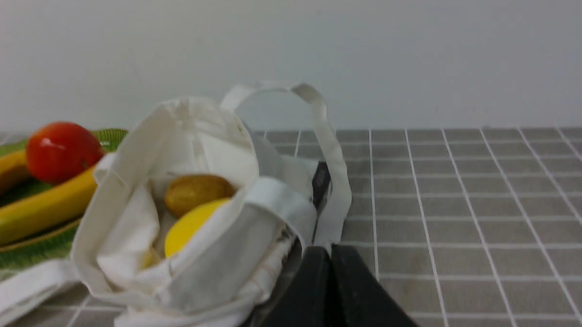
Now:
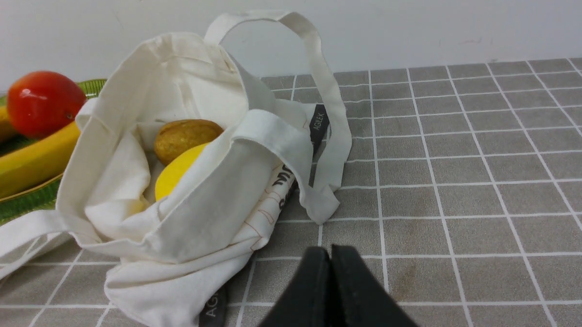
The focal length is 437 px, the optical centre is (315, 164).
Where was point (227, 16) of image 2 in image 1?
[243, 86]
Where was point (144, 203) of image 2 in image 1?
[153, 255]
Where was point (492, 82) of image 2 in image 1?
[485, 148]
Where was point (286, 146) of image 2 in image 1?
[292, 212]
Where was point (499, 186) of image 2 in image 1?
[489, 248]
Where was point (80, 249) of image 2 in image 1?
[89, 295]
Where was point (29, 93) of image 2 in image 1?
[48, 142]
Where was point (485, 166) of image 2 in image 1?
[477, 228]
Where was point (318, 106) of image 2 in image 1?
[320, 163]
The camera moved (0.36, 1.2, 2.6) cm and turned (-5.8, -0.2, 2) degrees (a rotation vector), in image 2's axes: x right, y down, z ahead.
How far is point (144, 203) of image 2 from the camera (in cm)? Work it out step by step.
In image 1: (153, 255)
Lens distortion: small
With the camera's turn undone = (153, 255) rotated by (5.8, 0.2, -2) degrees = (160, 215)
Shift in x = 160 - 144 = 16 px
Pixels from centre = 160 - 315 = -155 px
Depth = (focal length * move right - pixels from centre * move ahead) / shift = (437 * 0.36 - (-155) * 2.6) / 16 = (157.32 - (-403)) / 16 = 560.32 / 16 = 35.0 cm
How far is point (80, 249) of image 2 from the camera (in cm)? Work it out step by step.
In image 1: (89, 295)
Lens distortion: small
With the camera's turn undone = (89, 295) rotated by (5.8, 0.2, -2) degrees = (100, 255)
Shift in x = 100 - 80 = 20 px
Pixels from centre = 100 - 315 = -215 px
Depth = (focal length * move right - pixels from centre * move ahead) / shift = (437 * 0.36 - (-215) * 2.6) / 20 = (157.32 - (-559)) / 20 = 716.32 / 20 = 35.8 cm
